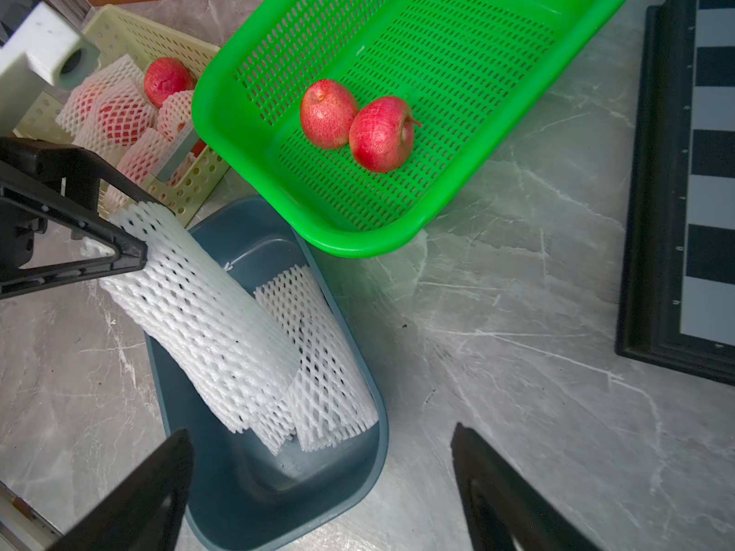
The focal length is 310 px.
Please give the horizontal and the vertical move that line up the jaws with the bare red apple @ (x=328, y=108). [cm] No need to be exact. Translate 0 cm right and 8 cm up.
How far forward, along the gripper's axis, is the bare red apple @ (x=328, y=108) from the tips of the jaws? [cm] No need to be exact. Approximately 27 cm.
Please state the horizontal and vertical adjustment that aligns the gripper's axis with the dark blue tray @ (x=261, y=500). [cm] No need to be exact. Go 6 cm left and 20 cm down.
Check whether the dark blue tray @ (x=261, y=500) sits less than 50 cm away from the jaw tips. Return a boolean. True
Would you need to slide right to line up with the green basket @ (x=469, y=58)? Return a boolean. True
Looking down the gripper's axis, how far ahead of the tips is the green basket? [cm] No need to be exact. About 33 cm, forward only.
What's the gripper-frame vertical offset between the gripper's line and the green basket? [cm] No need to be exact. I'd say 13 cm up.
